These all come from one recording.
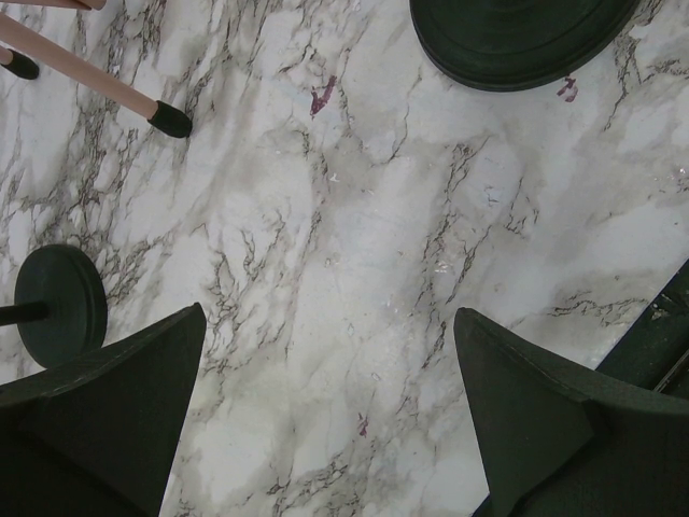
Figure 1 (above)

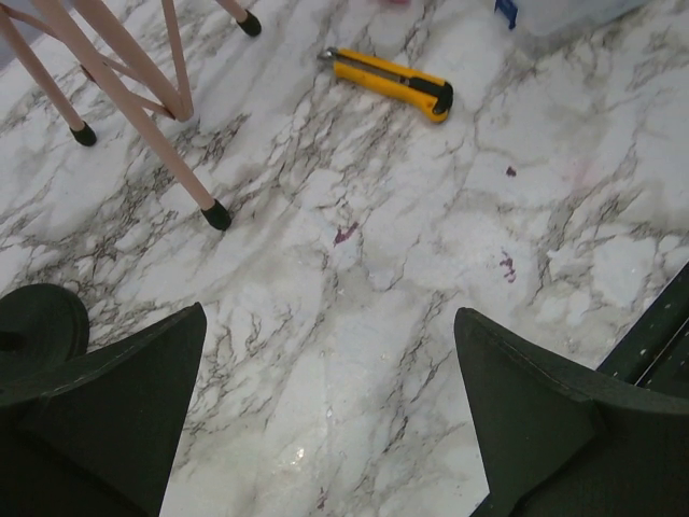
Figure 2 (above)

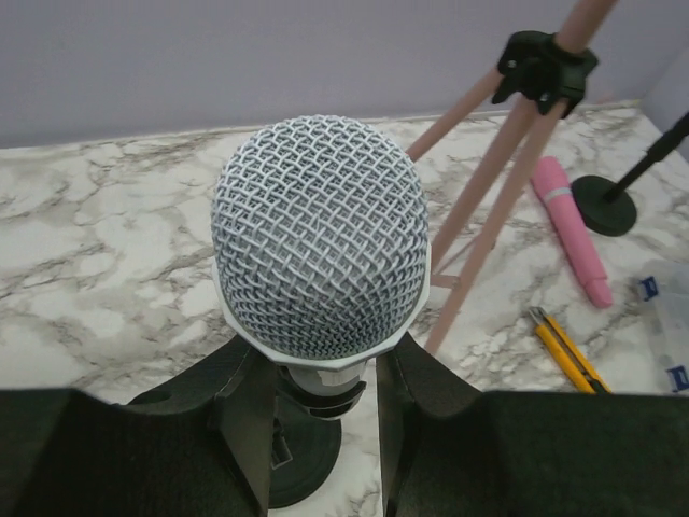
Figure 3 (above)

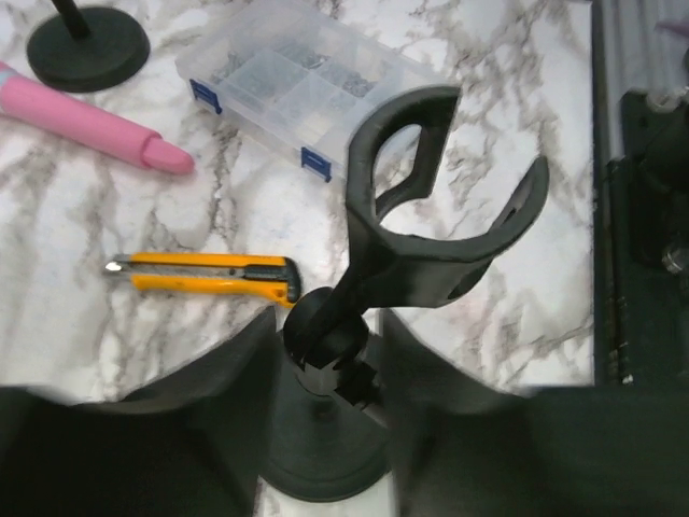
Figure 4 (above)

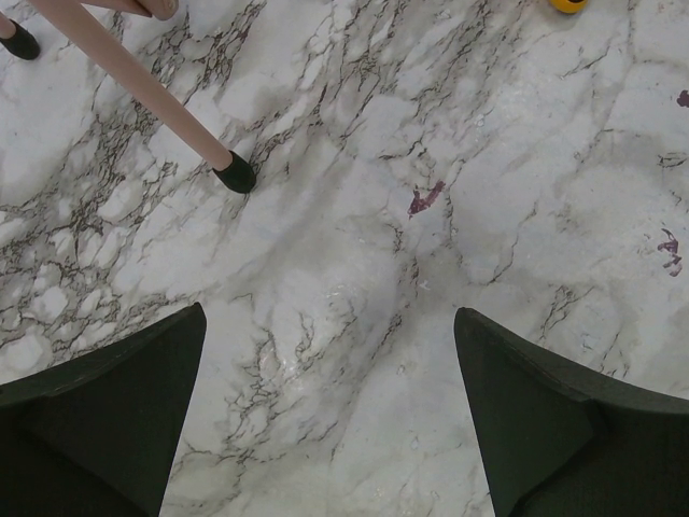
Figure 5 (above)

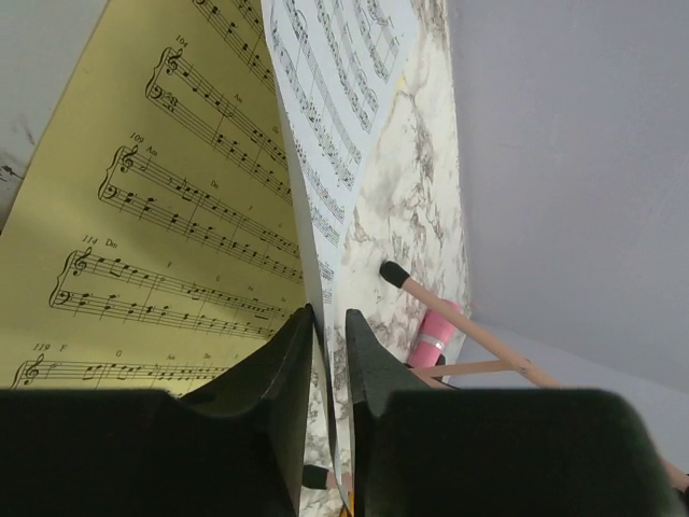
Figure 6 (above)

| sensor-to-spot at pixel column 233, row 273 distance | 23 cm. |
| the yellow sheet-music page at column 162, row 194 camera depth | 17 cm. |
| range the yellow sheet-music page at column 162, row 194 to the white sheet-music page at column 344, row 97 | 15 cm. |
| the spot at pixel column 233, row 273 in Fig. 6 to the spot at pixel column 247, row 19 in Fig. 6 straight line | 12 cm. |
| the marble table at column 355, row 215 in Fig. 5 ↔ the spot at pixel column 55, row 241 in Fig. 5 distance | 22 cm. |
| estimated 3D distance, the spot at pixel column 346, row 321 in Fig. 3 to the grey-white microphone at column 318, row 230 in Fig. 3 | 2 cm. |
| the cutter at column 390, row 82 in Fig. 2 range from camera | 38 cm. |
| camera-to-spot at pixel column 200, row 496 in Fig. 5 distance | 27 cm. |
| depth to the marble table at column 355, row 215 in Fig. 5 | 26 cm. |
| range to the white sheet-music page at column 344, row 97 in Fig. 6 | 27 cm. |
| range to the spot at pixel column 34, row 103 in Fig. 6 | 13 cm. |
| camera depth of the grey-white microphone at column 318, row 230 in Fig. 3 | 8 cm. |
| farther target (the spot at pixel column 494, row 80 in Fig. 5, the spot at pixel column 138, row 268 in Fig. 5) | The spot at pixel column 138, row 268 in Fig. 5. |
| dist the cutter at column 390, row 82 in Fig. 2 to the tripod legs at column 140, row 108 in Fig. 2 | 21 cm. |
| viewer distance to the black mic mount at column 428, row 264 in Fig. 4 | 8 cm. |
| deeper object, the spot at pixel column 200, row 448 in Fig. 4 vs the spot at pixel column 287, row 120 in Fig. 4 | The spot at pixel column 287, row 120 in Fig. 4. |
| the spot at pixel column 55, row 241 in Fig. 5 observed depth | 30 cm. |
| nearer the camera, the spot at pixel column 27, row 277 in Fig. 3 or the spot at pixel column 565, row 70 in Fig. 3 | The spot at pixel column 565, row 70 in Fig. 3. |
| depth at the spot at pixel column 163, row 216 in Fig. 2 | 41 cm. |
